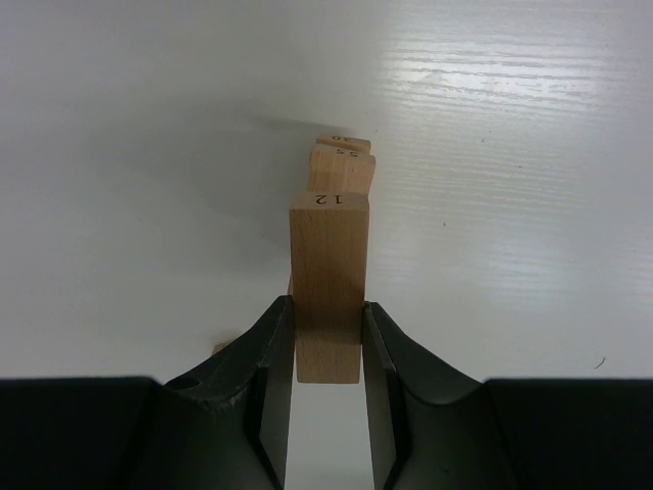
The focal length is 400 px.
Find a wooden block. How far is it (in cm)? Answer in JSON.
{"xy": [330, 222], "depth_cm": 12.5}
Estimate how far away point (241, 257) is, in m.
0.255
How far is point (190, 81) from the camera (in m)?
0.211
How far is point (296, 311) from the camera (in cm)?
14.1
